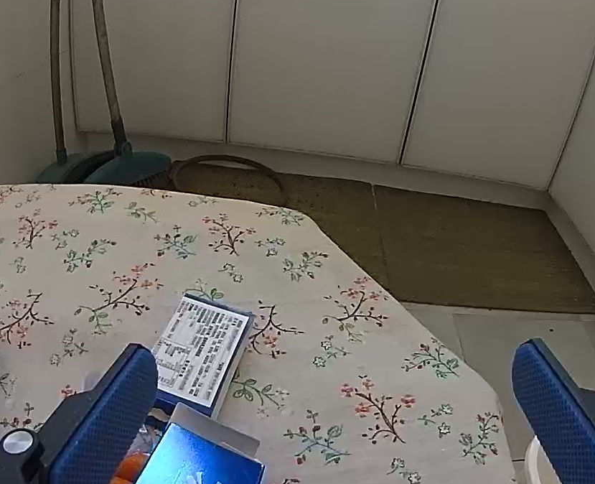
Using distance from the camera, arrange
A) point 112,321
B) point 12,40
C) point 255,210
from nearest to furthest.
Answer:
point 112,321
point 255,210
point 12,40

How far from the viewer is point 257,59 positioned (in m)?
0.865

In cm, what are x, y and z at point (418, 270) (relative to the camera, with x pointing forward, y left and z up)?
(83.0, -23.1, -5.5)

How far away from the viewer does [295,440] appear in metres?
0.268

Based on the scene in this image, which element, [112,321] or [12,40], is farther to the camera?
[12,40]

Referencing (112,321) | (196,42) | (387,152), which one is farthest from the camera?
(387,152)

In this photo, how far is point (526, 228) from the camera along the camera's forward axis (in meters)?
0.986

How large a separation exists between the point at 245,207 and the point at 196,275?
113mm

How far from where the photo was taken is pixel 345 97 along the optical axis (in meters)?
0.906

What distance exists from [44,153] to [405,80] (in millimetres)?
795

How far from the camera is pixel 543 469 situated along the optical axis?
286mm

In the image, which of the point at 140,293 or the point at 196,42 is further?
the point at 196,42

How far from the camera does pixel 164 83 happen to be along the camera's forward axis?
35.66 inches

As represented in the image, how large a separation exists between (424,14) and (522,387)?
865mm

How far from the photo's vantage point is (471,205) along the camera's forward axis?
1.037 m

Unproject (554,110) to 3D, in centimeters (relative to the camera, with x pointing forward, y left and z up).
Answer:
(86.5, -58.8, 30.2)

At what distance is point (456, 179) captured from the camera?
101.7cm

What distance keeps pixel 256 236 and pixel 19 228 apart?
0.808 feet

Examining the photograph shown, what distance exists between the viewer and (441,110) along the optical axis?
35.54 inches

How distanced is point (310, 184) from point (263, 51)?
13.05 inches

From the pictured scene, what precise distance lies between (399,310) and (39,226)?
1.172 ft

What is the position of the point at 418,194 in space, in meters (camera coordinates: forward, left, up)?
(1.052, -0.295, 0.116)

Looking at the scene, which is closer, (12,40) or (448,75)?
(12,40)
